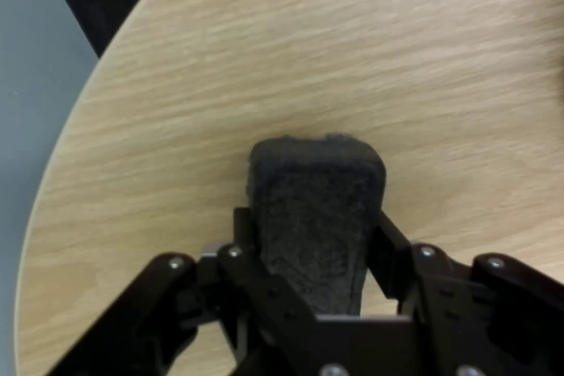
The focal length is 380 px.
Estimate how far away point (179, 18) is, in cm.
14.7
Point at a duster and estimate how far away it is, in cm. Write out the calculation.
Location: (316, 219)
Endpoints: (252, 217), (376, 227)
Size in pixels = sqrt((376 - 252)^2 + (227 - 217)^2) = 124 px
True size: about 4.7 cm
Distance = focal length * true size / size in pixels = 380 * 4.7 / 124 = 14.4 cm
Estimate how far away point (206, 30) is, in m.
0.149
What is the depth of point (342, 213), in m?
0.143
